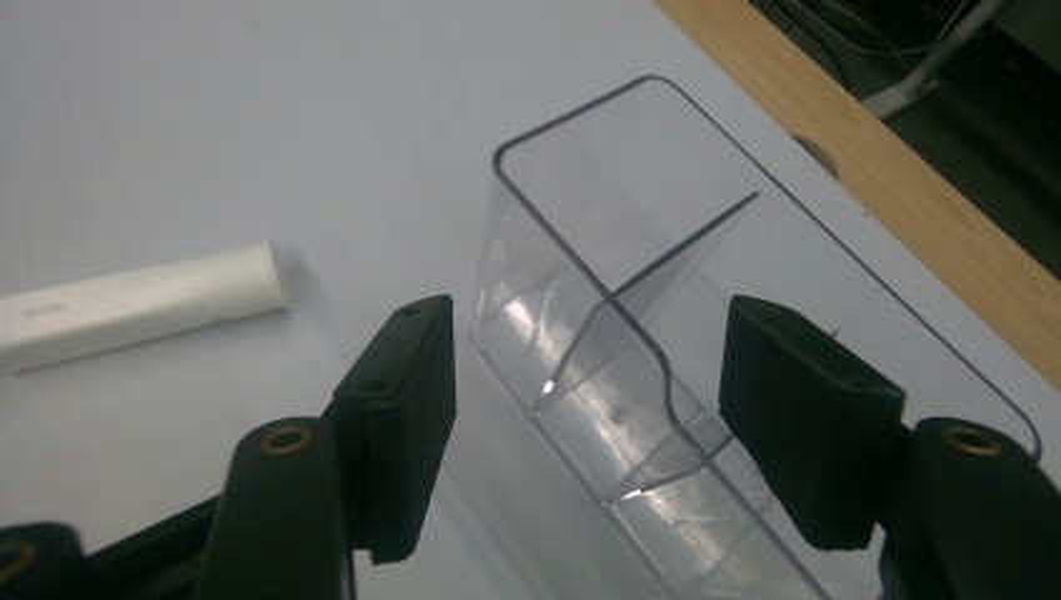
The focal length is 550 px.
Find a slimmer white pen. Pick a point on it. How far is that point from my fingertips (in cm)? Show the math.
Where the fingertips would meet: at (573, 331), depth ≈ 11.2 cm
Slimmer white pen: at (68, 321), depth ≈ 16.9 cm
Ahead = object depth - fingertip depth = 16.9 - 11.2 = 5.7 cm
Right of the fingertips ≈ -15.4 cm
Down from the fingertips ≈ 0.0 cm
Total distance = √(ahead² + right² + down²) = √(5.7² + (-15.4)² + 0.0²) = 16.4 cm
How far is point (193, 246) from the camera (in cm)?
20.9
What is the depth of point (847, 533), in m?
0.08
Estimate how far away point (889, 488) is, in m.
0.07
